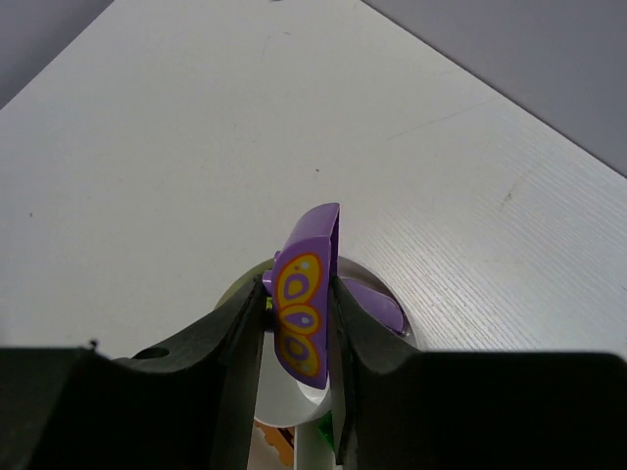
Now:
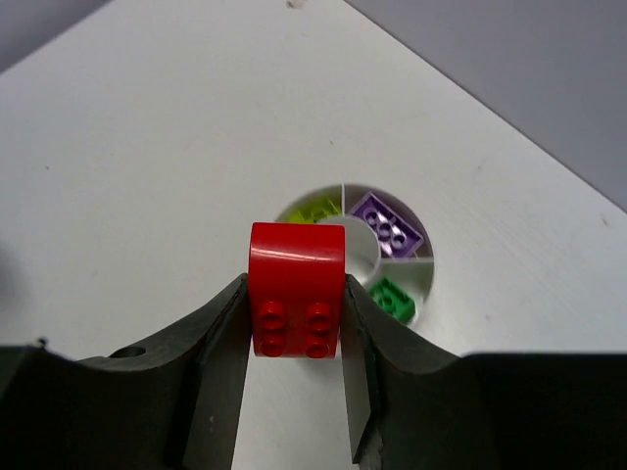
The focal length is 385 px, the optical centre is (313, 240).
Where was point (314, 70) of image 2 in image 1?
[298, 78]
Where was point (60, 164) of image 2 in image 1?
[43, 210]
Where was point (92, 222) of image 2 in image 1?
[70, 277]
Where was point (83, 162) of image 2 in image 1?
[64, 207]
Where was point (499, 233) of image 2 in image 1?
[535, 289]
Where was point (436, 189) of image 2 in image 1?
[448, 227]
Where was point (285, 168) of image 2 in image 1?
[263, 207]
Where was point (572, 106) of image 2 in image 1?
out of view
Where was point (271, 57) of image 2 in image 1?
[250, 67]
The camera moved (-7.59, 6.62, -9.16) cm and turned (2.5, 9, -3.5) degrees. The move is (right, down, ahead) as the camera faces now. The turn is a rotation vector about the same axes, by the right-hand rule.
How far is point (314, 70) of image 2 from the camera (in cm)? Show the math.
Same point in image 1: (298, 78)
Lens distortion: small
Without the rotation = (298, 78) rotated by (-2.5, -9, 3.5) degrees = (247, 93)
Shift in x = 247 − 314 = -67 px
Pixels from centre = 247 − 313 = -66 px
Depth = (focal length × move right − pixels from centre × move ahead) / shift = (385 × (-7.59) − (-66) × (-9.16)) / (-67) = (-2922.15 − 604.56) / (-67) = -3526.71 / (-67) = 52.6 cm
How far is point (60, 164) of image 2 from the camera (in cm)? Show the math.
Same point in image 1: (43, 210)
Lens distortion: small
Without the rotation = (43, 210) rotated by (-2.5, -9, 3.5) degrees = (-56, 203)
Shift in x = -56 − 60 = -116 px
Pixels from centre = -56 − 313 = -369 px
Depth = (focal length × move right − pixels from centre × move ahead) / shift = (385 × (-7.59) − (-369) × (-9.16)) / (-116) = (-2922.15 − 3380.04) / (-116) = -6302.19 / (-116) = 54.3 cm
